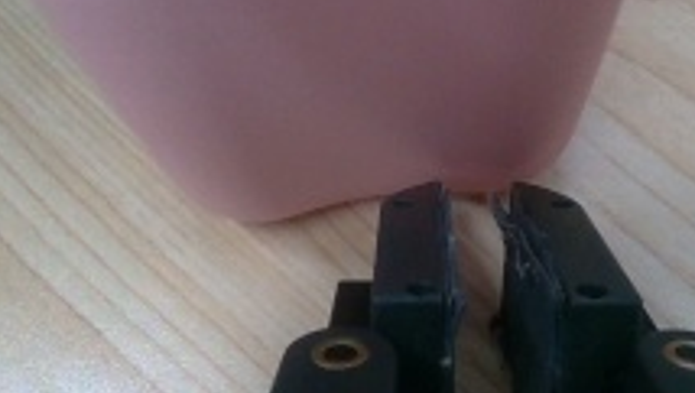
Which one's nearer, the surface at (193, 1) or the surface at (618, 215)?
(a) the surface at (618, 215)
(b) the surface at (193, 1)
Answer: b
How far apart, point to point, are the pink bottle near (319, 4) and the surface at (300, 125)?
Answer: 2.2 cm
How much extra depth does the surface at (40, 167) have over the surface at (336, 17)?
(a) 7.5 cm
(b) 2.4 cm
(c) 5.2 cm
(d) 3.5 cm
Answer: c
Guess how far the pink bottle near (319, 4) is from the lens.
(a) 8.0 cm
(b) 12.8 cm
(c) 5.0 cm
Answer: a
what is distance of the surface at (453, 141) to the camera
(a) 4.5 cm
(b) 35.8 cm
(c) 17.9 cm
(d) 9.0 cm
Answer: d
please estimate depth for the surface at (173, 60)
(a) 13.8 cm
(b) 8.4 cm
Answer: b
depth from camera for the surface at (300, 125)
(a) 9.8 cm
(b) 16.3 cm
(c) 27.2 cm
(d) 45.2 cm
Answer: a
